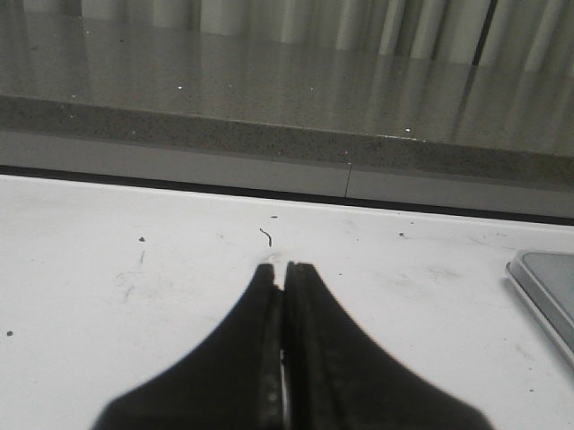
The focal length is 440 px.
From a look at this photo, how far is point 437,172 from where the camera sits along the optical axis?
528mm

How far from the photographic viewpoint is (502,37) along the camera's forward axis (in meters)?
1.083

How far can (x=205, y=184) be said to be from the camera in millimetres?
542

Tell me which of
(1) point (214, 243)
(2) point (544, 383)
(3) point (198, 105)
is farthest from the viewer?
(3) point (198, 105)

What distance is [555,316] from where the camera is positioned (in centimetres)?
35.0

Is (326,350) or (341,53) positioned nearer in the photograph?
(326,350)

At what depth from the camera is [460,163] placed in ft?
1.714

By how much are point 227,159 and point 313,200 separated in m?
0.120

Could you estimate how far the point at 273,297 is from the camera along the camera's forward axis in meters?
0.106

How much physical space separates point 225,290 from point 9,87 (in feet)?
1.175

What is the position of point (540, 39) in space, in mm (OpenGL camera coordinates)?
(613, 377, -1075)

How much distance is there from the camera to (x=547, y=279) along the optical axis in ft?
1.259

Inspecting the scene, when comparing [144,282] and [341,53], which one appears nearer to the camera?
[144,282]

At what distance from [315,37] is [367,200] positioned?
26.54 inches

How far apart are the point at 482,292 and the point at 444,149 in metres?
0.173

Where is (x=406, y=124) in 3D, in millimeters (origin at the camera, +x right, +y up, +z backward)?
(150, 89, -558)

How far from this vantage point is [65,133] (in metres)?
0.501

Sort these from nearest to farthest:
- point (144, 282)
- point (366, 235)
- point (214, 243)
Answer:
point (144, 282), point (214, 243), point (366, 235)

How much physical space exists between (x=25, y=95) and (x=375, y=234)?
415 mm

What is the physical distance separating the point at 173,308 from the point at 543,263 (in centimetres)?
33.0

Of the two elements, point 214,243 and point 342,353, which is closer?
point 342,353

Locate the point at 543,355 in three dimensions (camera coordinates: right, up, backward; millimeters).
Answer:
(203, -127, -352)

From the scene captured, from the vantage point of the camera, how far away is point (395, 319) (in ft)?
1.217
